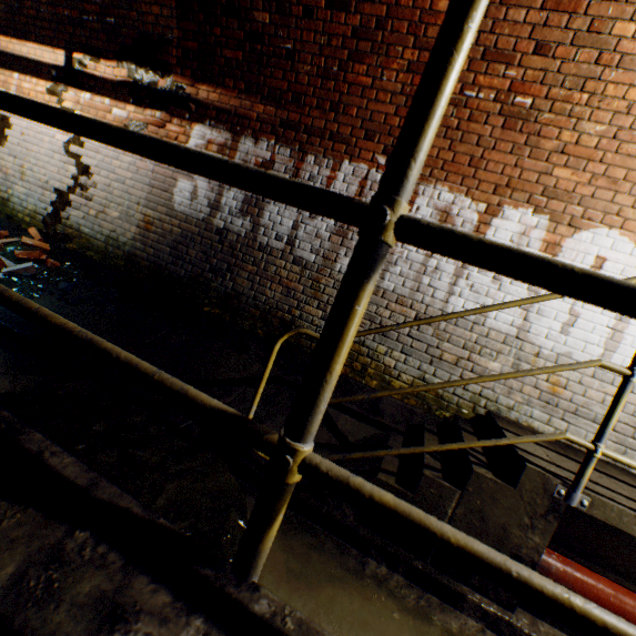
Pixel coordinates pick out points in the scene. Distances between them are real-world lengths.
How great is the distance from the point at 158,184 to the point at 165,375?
4.63 meters

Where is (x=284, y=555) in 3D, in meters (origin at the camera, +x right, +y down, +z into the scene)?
(-0.19, 1.39, 2.08)

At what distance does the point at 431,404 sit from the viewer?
3626 mm

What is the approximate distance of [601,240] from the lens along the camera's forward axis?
3163 millimetres

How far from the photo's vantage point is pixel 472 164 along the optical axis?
3.43 m

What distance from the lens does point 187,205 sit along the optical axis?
449 centimetres

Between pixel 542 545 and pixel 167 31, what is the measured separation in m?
6.10

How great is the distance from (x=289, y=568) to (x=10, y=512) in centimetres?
178

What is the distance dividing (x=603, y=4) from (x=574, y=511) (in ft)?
11.7

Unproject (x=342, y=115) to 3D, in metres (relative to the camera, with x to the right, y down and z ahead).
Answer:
(0.26, -2.15, 3.78)

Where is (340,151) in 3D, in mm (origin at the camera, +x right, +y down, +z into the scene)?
(243, -1806, 3846)

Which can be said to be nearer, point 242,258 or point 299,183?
point 299,183

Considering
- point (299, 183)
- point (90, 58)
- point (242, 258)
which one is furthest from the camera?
point (90, 58)

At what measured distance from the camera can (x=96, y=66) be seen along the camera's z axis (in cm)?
478

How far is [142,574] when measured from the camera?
611 millimetres

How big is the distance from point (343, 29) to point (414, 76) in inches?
33.3

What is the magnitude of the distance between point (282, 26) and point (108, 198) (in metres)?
3.10

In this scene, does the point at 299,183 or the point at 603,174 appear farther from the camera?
the point at 603,174

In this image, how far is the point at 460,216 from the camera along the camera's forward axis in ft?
11.5

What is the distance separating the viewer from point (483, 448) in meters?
2.72

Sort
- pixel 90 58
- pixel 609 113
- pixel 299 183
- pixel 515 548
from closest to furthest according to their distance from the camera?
pixel 299 183 → pixel 515 548 → pixel 609 113 → pixel 90 58

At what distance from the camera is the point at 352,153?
150 inches

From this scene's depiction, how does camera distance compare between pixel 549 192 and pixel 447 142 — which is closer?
pixel 549 192
